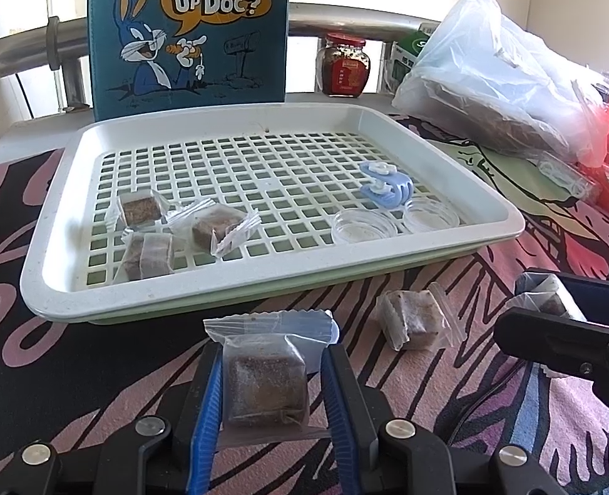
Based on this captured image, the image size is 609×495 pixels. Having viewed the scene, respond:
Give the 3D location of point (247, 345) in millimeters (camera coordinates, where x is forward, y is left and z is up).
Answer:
(109, 16, -28)

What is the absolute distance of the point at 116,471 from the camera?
0.191ft

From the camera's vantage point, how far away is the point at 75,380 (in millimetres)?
149

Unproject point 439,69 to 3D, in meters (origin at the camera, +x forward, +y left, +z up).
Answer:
(0.491, -0.200, 0.256)

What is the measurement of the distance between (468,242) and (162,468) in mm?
198

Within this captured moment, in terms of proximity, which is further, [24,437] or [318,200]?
[318,200]

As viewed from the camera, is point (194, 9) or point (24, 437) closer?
point (24, 437)

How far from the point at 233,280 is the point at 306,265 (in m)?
0.034

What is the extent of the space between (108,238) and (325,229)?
0.139 metres

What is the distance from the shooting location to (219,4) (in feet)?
1.328

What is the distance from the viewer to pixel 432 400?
0.166 m

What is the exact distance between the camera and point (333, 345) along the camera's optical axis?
0.115 meters

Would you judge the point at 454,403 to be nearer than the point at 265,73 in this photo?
Yes

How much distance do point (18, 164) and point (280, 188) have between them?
271 mm

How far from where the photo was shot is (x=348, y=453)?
0.076m

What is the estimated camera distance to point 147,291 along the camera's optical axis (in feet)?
0.505

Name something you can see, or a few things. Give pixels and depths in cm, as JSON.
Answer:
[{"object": "bagged brown block", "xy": [267, 389], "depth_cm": 10.3}, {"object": "tray", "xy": [50, 286], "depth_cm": 15.1}]

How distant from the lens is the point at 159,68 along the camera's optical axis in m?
0.419
